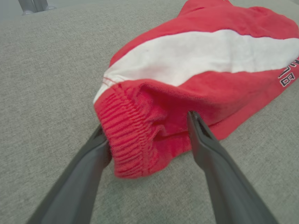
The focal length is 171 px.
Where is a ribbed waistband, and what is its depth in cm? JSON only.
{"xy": [127, 141], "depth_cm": 8.7}
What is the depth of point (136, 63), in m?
0.102
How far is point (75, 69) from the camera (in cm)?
17.6
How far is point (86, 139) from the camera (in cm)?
13.3
